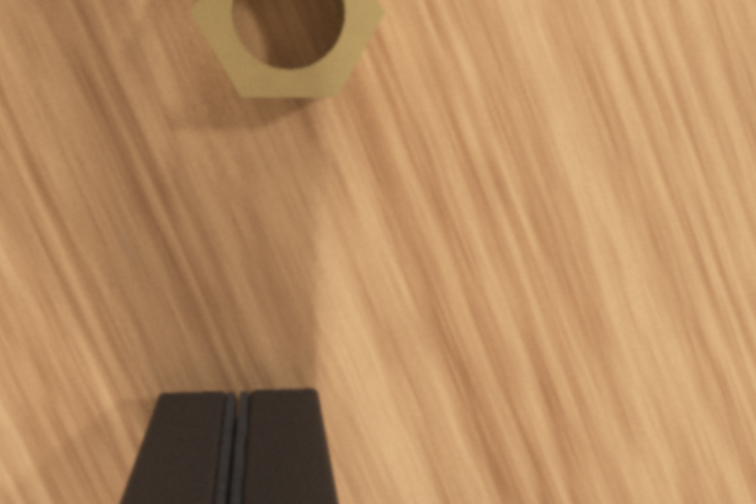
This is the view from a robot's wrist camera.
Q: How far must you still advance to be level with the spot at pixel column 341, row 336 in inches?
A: 0.4 in
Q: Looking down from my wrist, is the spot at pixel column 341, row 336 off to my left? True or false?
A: false
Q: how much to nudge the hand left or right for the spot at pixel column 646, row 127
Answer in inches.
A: 2.1 in to the right
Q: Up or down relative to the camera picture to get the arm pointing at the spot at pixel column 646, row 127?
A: up
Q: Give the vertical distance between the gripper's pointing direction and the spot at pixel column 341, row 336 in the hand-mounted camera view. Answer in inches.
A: 0.4 in up
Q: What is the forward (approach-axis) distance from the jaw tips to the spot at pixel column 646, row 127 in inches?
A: 0.8 in
